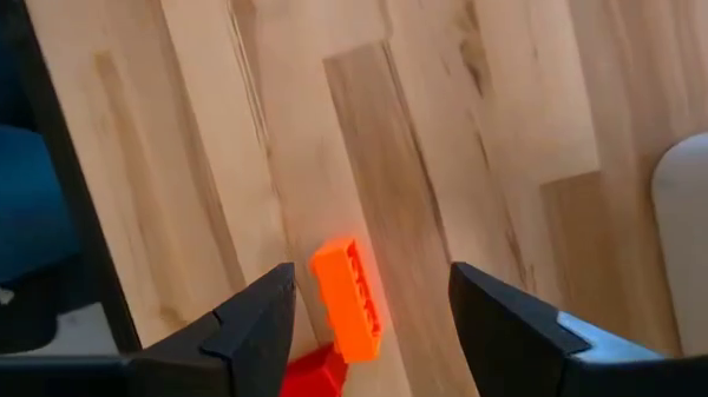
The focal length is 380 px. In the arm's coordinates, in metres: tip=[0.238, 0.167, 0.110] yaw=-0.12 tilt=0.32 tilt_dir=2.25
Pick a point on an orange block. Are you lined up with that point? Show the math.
Orange block: at (348, 296)
Going straight down, the gripper lands at: (406, 216)
Offset right in the image ≈ -0.027 m
Offset up in the image ≈ -0.041 m
Image right, in the arm's axes = (cos(yaw), sin(yaw)) = (cos(-0.12), sin(-0.12)) = (0.993, -0.120)
Image up, in the arm's axes = (-sin(yaw), cos(yaw)) = (0.120, 0.993)
Move = offset right × image right + offset up × image up = -0.027 × (0.993, -0.120) + (-0.041) × (0.120, 0.993) = (-0.032, -0.037) m
Goal = tip + move = (0.238, 0.167) + (-0.032, -0.037) = (0.206, 0.130) m
Length of the move = √((-0.032)² + (-0.037)²) = 0.049 m
Lined up (within 0.02 m)? 0.049 ≥ 0.02, so no
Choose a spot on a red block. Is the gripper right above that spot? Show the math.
Red block: at (308, 381)
Going straight down, the gripper lands at: (406, 216)
Offset right in the image ≈ -0.051 m
Offset up in the image ≈ -0.094 m
Image right, in the arm's axes = (cos(yaw), sin(yaw)) = (cos(-0.12), sin(-0.12)) = (0.993, -0.120)
Image up, in the arm's axes = (-sin(yaw), cos(yaw)) = (0.120, 0.993)
Move = offset right × image right + offset up × image up = -0.051 × (0.993, -0.120) + (-0.094) × (0.120, 0.993) = (-0.062, -0.087) m
Goal = tip + move = (0.238, 0.167) + (-0.062, -0.087) = (0.176, 0.080) m
Length of the move = √((-0.062)² + (-0.087)²) = 0.107 m
Lined up (within 0.02 m)? 0.107 ≥ 0.02, so no
